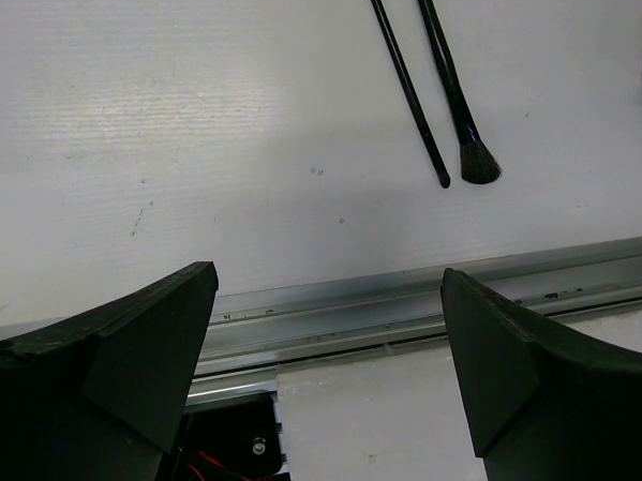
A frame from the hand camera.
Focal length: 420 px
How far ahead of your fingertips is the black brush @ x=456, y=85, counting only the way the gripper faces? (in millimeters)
183 mm

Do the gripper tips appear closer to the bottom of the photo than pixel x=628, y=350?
no

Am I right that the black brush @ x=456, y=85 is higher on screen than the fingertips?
yes

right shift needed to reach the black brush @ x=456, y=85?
yes

